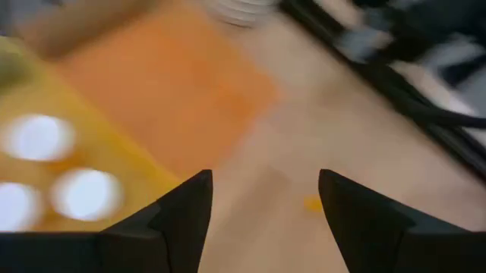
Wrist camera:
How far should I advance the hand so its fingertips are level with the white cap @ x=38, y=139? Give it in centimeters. 10.8 cm
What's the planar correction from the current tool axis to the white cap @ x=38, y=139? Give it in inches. Left by 7.7 in, down by 0.8 in
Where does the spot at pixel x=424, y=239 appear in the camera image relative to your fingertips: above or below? Below
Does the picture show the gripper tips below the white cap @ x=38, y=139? Yes
